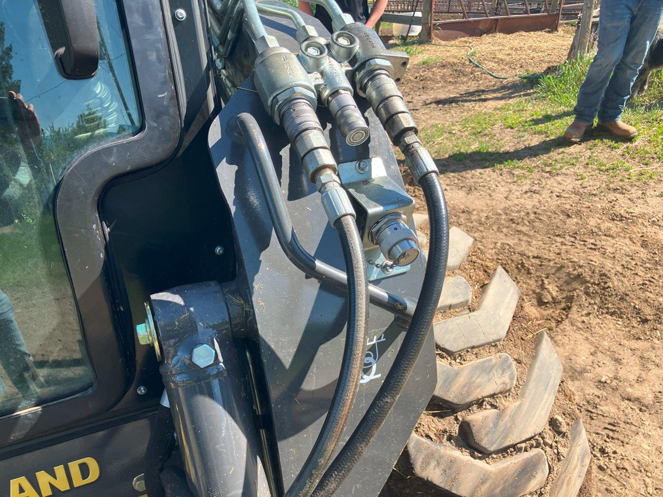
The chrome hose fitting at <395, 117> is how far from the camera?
127.2 centimeters.

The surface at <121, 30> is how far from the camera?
127.7 centimeters.

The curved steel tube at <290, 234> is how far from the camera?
123.8 centimeters.

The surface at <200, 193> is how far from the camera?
135.1 centimeters.

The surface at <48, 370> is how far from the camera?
132.8 centimeters.

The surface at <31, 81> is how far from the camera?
125.1 centimeters.

